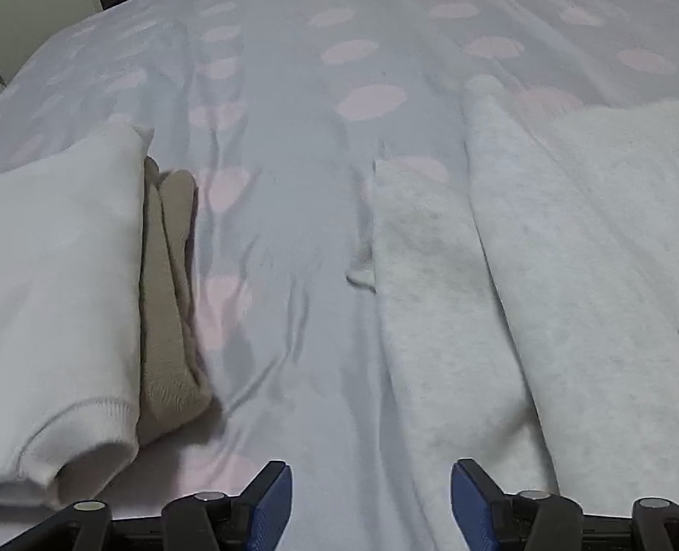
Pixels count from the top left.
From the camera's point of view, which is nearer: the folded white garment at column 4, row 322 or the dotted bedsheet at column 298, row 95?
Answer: folded white garment
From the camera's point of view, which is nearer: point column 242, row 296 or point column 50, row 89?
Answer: point column 242, row 296
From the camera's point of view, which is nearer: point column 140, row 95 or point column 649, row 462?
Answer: point column 649, row 462
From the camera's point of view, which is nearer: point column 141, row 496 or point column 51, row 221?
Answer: point column 141, row 496
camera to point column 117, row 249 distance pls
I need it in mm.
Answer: 325
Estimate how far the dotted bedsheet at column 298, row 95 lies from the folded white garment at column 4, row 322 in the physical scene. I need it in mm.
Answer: 407
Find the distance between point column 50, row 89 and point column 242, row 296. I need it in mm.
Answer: 789
